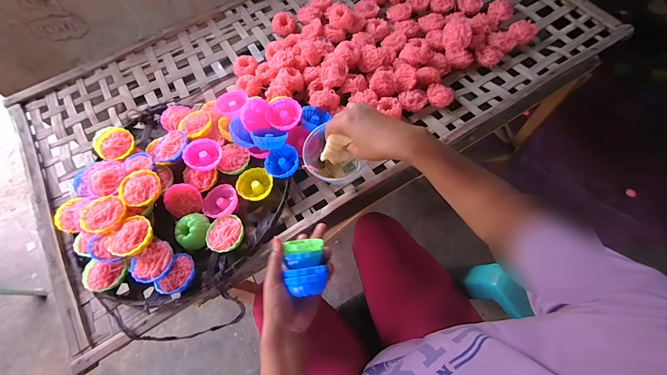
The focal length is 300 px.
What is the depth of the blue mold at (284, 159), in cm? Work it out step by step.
Endpoints: (264, 162), (299, 162)
Real span ≈ 6.1 cm
Span in the image = 299 − 264 = 35 px
Depth = focal length × real span / span in the image = 300 × 6.1 / 35 = 52.3 cm
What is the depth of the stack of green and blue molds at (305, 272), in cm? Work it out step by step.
Endpoints: (305, 238), (305, 297)
Real span ≈ 8.1 cm
Span in the image = 297 − 238 = 59 px
Depth = focal length × real span / span in the image = 300 × 8.1 / 59 = 41.2 cm
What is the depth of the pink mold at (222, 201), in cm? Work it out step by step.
Endpoints: (202, 202), (238, 202)
Real span ≈ 6.2 cm
Span in the image = 238 − 202 = 36 px
Depth = focal length × real span / span in the image = 300 × 6.2 / 36 = 51.7 cm
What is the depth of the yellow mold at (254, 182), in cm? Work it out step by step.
Endpoints: (235, 184), (273, 184)
Real span ≈ 6.6 cm
Span in the image = 273 − 235 = 38 px
Depth = focal length × real span / span in the image = 300 × 6.6 / 38 = 52.1 cm
